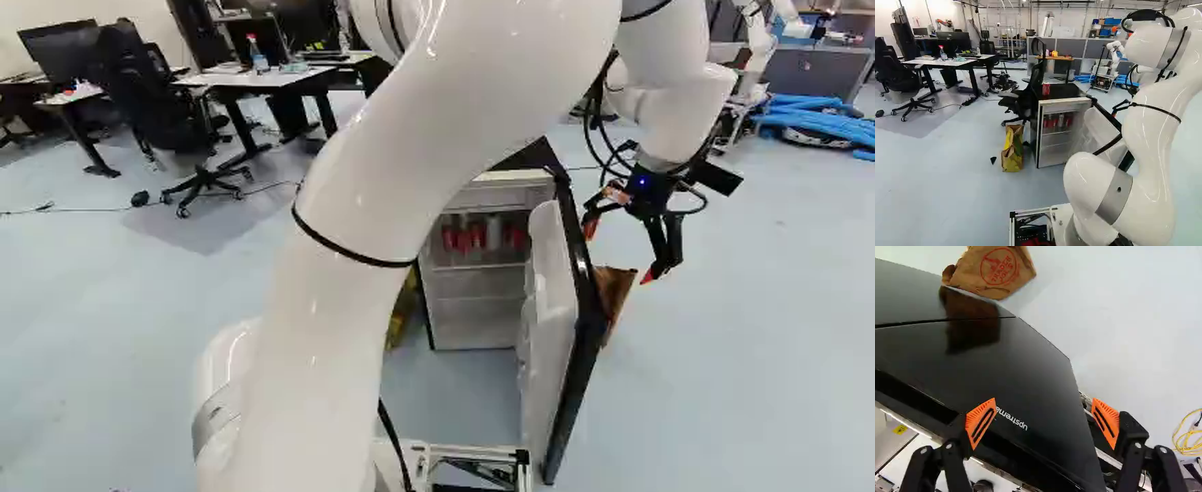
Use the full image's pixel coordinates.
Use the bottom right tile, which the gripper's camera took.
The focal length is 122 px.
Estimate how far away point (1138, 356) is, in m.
0.866
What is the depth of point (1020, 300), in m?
0.808
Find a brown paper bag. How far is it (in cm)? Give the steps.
Location: (997, 269)
Edge pixels: (943, 273), (1035, 273)
Size in pixels = 1035 - 943 = 92 px
True size ~ 45.2 cm
Depth = focal length * true size / size in pixels = 122 * 45.2 / 92 = 59.9 cm
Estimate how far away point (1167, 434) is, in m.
1.116
